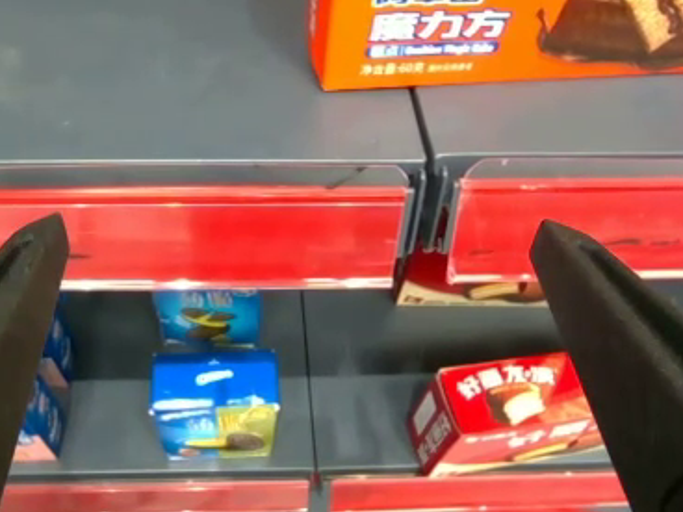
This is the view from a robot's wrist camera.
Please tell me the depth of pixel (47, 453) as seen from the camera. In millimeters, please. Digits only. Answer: 516
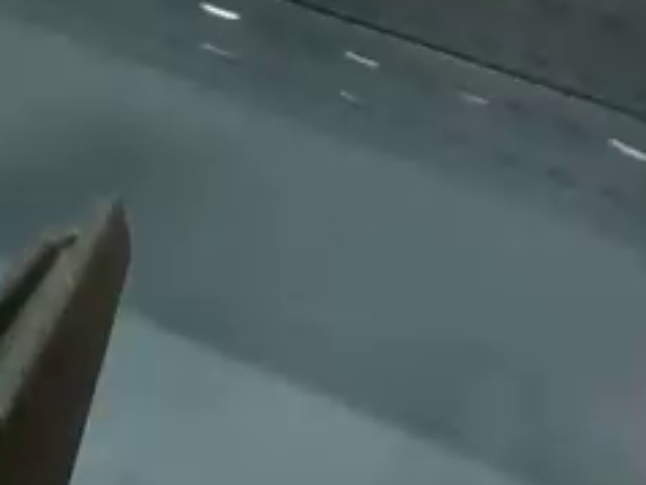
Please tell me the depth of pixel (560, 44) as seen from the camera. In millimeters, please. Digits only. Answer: 412
